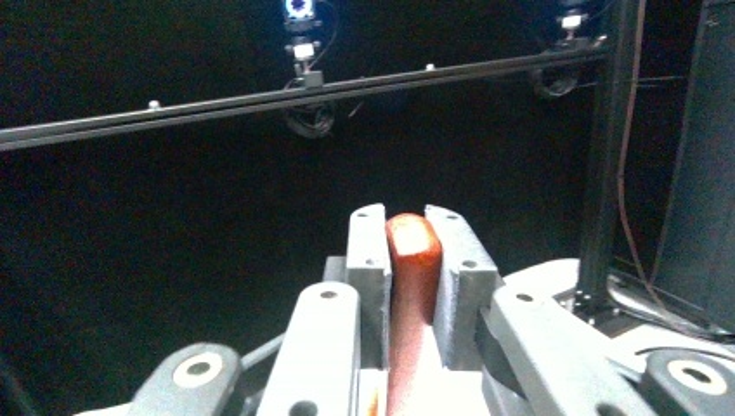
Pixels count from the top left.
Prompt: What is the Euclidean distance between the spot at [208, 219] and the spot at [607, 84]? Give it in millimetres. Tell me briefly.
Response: The spot at [208, 219] and the spot at [607, 84] are 1286mm apart.

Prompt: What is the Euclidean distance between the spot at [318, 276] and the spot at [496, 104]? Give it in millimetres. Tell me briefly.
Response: The spot at [318, 276] and the spot at [496, 104] are 755mm apart.

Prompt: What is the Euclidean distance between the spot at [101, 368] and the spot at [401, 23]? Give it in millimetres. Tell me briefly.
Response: The spot at [101, 368] and the spot at [401, 23] are 1200mm apart.

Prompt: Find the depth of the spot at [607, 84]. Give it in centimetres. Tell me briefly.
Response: The spot at [607, 84] sits 121.4cm from the camera.

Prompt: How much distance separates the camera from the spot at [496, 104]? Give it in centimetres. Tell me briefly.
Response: From the viewpoint of this photo, the spot at [496, 104] is 115.9cm away.

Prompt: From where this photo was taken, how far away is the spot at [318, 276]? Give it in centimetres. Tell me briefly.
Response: From where the picture was taken, the spot at [318, 276] is about 112.2cm away.

